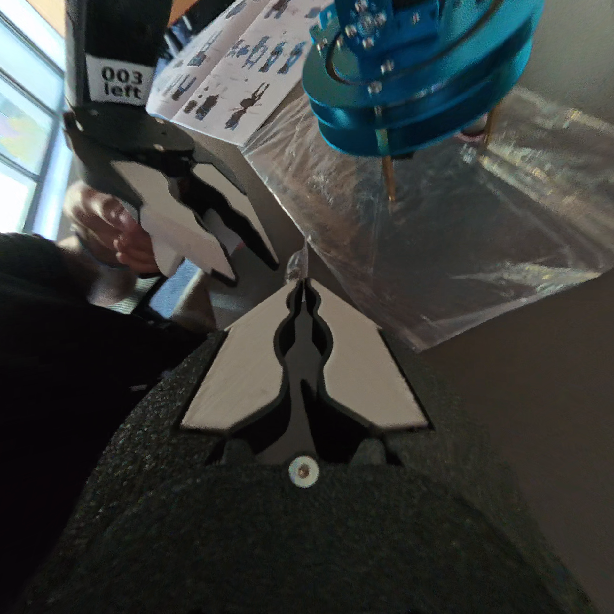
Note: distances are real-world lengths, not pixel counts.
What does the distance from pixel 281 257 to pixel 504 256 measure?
150 millimetres

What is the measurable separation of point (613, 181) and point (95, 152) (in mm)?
290

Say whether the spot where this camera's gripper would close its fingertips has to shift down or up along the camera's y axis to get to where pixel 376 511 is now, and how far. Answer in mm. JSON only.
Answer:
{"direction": "down", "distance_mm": 52}

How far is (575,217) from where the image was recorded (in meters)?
0.140

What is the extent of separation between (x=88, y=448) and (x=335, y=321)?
23.8cm

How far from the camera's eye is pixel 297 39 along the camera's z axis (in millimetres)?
336

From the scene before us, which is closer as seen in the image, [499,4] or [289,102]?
[499,4]

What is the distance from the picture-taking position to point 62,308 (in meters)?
0.272

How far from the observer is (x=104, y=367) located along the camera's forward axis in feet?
0.853

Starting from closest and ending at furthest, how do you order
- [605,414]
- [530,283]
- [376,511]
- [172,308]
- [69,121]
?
1. [376,511]
2. [605,414]
3. [530,283]
4. [69,121]
5. [172,308]

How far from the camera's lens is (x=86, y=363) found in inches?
9.87

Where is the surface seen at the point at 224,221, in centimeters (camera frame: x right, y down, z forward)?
(-5.9, -6.1, 18.6)

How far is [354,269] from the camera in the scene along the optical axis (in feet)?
0.600

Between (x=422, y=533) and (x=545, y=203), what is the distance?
18.5 centimetres

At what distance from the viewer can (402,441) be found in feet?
0.199

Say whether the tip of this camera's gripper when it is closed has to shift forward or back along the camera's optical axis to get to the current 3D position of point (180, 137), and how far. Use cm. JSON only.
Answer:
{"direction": "forward", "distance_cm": 4.3}

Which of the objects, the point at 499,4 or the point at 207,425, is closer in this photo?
the point at 207,425

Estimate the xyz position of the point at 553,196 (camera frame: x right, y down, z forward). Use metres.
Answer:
(0.141, -0.064, 0.148)

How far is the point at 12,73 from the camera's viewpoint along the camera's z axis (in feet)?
8.298

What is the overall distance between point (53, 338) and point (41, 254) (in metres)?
0.184

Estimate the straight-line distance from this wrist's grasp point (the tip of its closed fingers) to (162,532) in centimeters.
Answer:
12.3

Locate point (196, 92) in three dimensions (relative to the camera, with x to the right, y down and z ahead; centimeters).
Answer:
(-17.2, -33.3, 40.0)

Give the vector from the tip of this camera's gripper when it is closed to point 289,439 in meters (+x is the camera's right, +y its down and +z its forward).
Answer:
(-0.010, 0.097, 0.006)

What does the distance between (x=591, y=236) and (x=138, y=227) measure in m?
0.288

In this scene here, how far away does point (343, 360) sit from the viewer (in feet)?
0.271

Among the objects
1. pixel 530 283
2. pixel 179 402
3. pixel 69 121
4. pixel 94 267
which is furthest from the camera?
pixel 94 267

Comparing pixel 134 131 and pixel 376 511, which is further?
pixel 134 131
